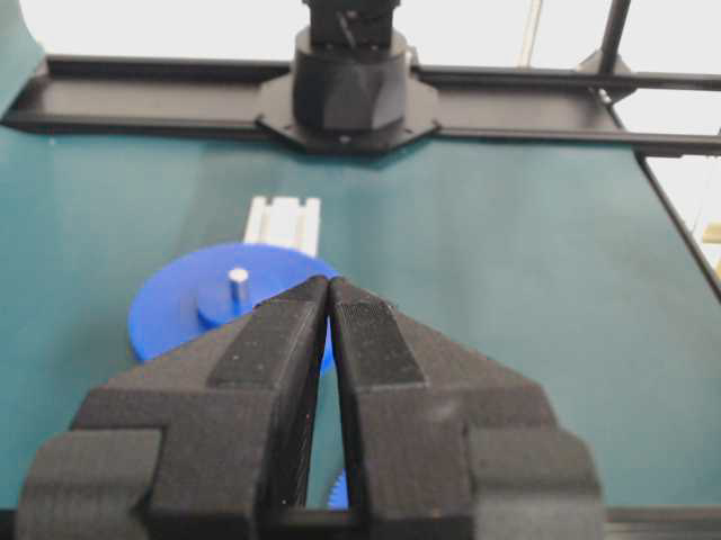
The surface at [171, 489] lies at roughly 7.4 cm from the camera.
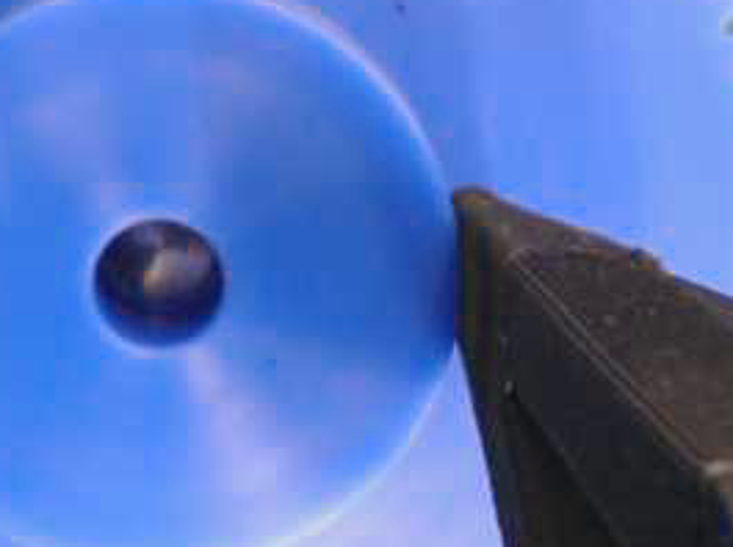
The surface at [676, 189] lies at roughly 16.1 cm from the camera.
